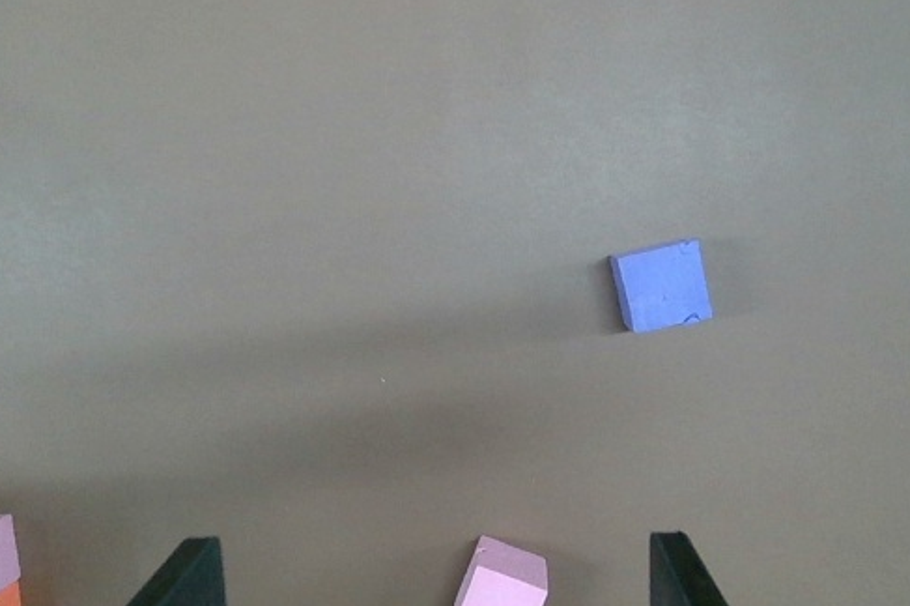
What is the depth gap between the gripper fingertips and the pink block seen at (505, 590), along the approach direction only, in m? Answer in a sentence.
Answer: Moving straight along its axis, the tool tip reaches the level of the pink block seen at (505, 590) after 0.372 metres.
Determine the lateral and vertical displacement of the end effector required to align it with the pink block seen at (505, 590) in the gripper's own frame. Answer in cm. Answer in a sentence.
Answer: To line the gripper up with the pink block seen at (505, 590) in its own frame, it should move 2.9 centimetres to the right and 22.5 centimetres down.
